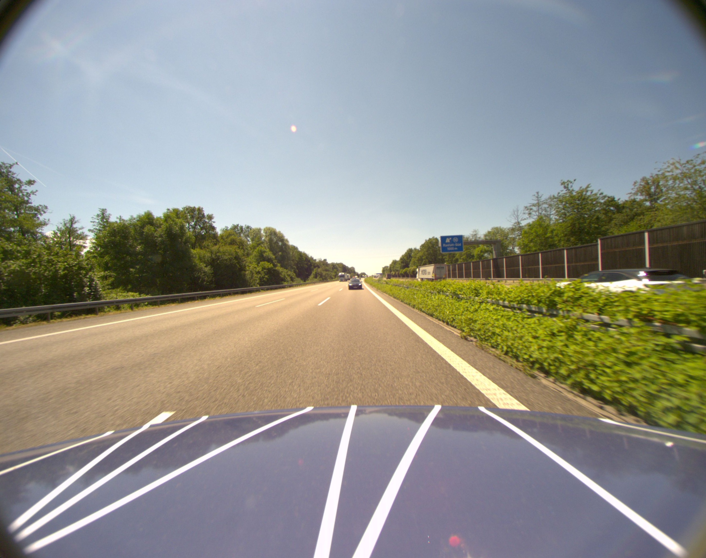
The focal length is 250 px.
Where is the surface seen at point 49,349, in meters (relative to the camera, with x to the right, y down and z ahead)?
(-8.06, 1.80, 6.55)

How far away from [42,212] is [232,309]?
39371mm

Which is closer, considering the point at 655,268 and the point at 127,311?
the point at 127,311

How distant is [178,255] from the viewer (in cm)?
2269

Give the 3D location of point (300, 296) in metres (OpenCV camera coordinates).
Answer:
(-5.13, 1.40, 23.70)

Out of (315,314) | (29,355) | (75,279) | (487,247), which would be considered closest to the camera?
(29,355)

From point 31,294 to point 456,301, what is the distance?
21.2 m

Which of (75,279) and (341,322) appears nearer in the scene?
(341,322)

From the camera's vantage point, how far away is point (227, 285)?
30.2 metres

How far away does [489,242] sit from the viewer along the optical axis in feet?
145

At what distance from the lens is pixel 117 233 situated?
843 inches

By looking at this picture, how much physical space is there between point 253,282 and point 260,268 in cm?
855

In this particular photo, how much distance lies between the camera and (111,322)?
11135 millimetres

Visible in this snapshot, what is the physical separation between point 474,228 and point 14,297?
66.2 metres

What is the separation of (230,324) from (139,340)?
278 centimetres

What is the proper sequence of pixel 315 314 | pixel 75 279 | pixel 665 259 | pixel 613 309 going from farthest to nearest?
pixel 665 259
pixel 75 279
pixel 315 314
pixel 613 309

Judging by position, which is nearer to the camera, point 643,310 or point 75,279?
point 643,310

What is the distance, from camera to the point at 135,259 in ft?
76.6

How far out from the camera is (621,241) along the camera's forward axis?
2272cm

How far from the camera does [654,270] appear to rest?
2034cm

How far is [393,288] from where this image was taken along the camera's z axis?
24.0 m

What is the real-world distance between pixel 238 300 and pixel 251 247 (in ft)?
194

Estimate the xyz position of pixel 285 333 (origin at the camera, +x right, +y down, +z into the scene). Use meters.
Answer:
(-2.16, 1.61, 7.75)
